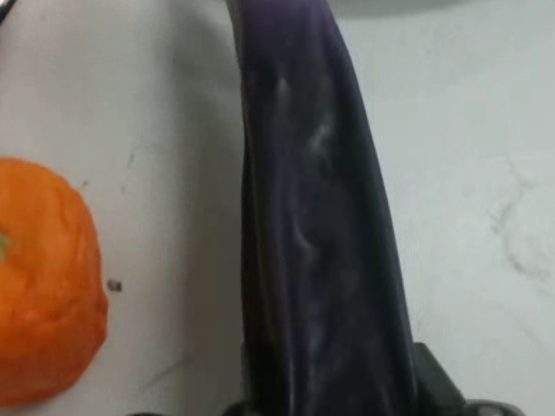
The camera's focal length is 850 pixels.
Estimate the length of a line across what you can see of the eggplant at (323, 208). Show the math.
Real size ≈ 3.1 cm
Opposite edges: (243, 213), (387, 205)
Apparent size = √((387 − 243)² + (213 − 205)²) = 144 px
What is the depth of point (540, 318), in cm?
24.5
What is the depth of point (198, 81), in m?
0.265
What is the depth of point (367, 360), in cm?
16.0
